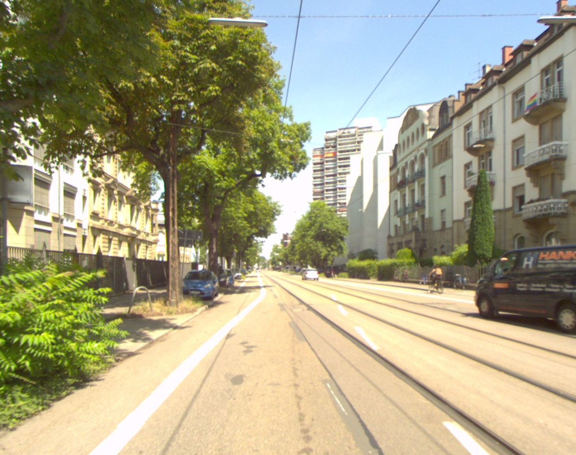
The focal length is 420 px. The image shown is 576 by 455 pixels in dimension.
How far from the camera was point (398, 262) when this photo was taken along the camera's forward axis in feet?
131

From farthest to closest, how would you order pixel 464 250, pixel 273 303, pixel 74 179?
1. pixel 74 179
2. pixel 464 250
3. pixel 273 303

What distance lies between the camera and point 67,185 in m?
29.1

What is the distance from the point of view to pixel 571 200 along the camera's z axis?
25249mm

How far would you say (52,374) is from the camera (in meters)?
5.01

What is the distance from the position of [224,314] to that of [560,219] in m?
21.9

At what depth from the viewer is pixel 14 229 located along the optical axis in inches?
906

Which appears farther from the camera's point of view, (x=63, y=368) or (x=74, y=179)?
(x=74, y=179)

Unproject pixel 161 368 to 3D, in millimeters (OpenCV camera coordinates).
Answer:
(-2153, 2412, 6925)

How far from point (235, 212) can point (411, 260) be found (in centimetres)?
1729

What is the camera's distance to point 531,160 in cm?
2782

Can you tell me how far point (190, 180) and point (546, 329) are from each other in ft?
55.4

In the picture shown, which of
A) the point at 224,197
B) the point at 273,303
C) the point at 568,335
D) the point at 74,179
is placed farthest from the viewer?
the point at 74,179

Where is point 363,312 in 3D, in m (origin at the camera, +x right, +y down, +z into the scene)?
(2.21, 2.50, 12.11)

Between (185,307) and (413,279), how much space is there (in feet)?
67.7

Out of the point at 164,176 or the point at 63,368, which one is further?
the point at 164,176

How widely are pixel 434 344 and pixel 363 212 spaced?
69.1 meters

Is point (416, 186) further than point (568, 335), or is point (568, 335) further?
point (416, 186)

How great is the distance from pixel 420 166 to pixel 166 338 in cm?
4416

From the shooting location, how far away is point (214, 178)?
23144 millimetres

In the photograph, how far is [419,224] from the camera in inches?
1798

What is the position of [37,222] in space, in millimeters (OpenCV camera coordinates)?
(-14701, -196, 24748)

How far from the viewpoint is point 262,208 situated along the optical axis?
140 ft
